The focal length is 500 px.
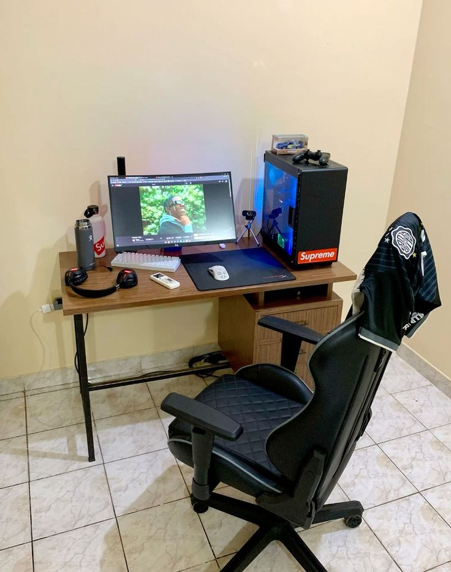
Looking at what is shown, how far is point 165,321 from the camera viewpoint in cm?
269

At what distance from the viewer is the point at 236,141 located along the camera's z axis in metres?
2.43

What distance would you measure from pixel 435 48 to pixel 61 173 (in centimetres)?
187

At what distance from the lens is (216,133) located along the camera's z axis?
2.38 metres

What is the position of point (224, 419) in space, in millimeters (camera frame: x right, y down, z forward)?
(-3, 363, 1373)

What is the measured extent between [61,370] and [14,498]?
0.74 meters

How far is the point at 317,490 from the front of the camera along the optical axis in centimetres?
142

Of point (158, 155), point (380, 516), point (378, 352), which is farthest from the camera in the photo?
point (158, 155)

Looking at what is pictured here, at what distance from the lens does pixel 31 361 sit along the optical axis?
2.54 m

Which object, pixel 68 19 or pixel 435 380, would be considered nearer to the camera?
pixel 68 19

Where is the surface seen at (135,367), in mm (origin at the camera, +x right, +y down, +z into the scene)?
(-491, 441, 2736)

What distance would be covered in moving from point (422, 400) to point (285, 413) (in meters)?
1.20

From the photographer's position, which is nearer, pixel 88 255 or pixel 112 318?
pixel 88 255

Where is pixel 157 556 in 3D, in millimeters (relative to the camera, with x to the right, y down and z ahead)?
(-242, 961, 1786)

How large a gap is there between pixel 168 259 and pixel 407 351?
1569 millimetres

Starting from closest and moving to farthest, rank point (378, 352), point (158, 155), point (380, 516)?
1. point (378, 352)
2. point (380, 516)
3. point (158, 155)

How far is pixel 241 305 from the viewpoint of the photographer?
237 centimetres

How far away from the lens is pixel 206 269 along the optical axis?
219 cm

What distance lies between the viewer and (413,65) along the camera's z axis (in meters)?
2.56

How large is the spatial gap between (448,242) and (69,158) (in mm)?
1877

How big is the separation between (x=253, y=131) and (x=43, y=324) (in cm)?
139

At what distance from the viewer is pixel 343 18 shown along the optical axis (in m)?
2.34

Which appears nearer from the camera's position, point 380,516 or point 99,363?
point 380,516
